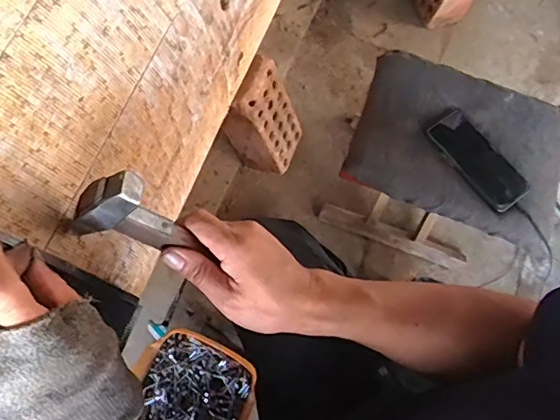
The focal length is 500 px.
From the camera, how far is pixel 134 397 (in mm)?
332

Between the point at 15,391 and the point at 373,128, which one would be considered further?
the point at 373,128

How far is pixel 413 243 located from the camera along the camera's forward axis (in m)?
0.975

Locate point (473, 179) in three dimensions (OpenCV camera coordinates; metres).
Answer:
(0.283, -0.045, 0.742)

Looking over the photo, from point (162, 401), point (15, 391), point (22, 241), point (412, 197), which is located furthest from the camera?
point (412, 197)

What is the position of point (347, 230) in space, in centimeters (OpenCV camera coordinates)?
(13.3, 4.0, 98.9)

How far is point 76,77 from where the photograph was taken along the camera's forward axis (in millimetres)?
372

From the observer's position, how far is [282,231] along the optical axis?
686mm

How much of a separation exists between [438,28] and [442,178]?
0.549 metres

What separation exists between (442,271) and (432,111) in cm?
34.9

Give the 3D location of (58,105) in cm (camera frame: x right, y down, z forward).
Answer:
(-16.5, -7.8, 36.4)

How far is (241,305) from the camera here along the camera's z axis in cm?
38.9

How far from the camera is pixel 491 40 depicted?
1162mm

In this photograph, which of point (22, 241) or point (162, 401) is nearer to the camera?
point (22, 241)

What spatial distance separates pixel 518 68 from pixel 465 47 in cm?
12.5

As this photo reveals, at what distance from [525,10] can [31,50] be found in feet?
3.855

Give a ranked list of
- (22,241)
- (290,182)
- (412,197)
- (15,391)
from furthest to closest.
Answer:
(290,182), (412,197), (22,241), (15,391)

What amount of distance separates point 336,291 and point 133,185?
0.626 feet

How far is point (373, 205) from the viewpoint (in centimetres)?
101.5

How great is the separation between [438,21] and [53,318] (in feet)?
3.555

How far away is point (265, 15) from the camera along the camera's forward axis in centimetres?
63.5

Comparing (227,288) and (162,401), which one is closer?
(227,288)

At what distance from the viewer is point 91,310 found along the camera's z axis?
0.325 meters
